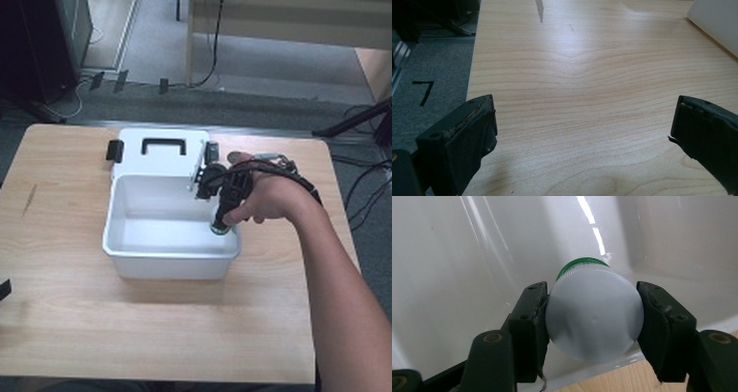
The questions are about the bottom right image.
> By what amount is the point at x=663, y=251 deeper than the point at x=578, y=302? [millimeters] Answer in JSON.
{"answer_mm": 113}
> What's the z-distance of the point at x=662, y=203 from the camera? [millimeters] Answer in JSON.
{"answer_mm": 189}
> Is the point at x=677, y=232 further away from the camera than the point at x=568, y=330? Answer in JSON.
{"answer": true}
